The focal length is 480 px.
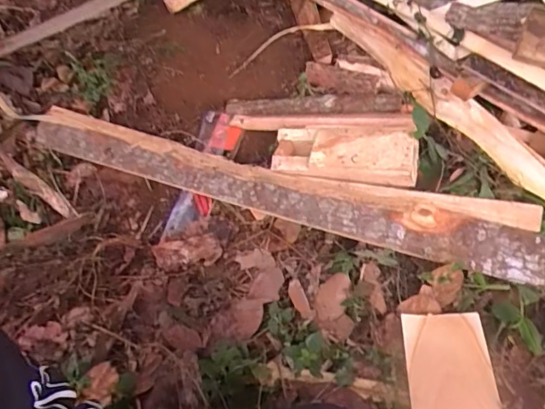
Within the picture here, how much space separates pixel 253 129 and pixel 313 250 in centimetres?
29.5

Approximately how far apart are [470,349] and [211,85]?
747mm

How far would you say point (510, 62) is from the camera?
0.75 m

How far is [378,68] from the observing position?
961 millimetres

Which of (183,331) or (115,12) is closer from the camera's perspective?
(183,331)

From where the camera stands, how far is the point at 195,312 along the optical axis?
0.80 metres

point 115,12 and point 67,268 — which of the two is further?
point 115,12

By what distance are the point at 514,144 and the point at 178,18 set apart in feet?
2.64

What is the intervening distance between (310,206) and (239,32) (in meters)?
0.53

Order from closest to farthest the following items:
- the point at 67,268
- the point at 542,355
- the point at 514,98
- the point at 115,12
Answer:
the point at 542,355, the point at 514,98, the point at 67,268, the point at 115,12

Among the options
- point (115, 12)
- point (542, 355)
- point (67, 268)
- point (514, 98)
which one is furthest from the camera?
point (115, 12)

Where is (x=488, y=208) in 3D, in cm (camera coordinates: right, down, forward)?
(36.6, 0.7, 78.2)

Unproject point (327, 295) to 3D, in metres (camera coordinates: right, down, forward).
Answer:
(0.091, 0.151, 0.791)

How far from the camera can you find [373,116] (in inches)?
35.89

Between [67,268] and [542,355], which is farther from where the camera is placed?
[67,268]

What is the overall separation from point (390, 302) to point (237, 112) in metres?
0.49

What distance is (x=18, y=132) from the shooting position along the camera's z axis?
3.441 ft

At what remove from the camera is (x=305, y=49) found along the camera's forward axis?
105.8 cm

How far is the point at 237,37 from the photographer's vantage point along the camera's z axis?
1.15m

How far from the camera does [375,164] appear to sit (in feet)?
2.71

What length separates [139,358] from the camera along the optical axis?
75.1cm

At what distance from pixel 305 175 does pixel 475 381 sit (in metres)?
0.44

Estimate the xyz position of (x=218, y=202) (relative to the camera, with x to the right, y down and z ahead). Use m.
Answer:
(-0.099, -0.004, 0.937)
